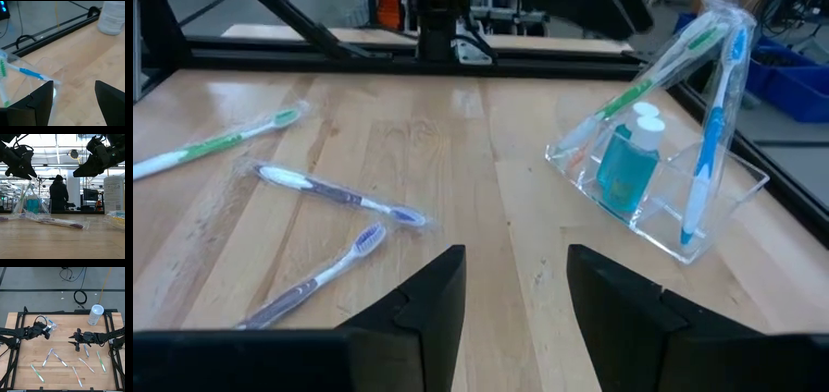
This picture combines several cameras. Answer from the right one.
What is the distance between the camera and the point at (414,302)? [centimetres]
It's about 6.7 centimetres away.

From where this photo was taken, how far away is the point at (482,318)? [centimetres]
25.2 centimetres from the camera.

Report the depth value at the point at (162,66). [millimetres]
Its depth is about 469 millimetres.

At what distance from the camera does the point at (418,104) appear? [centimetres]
It's about 46.4 centimetres away.

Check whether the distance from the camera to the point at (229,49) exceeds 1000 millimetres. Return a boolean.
false

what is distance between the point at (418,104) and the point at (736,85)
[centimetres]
Best guess: 34.4 centimetres.

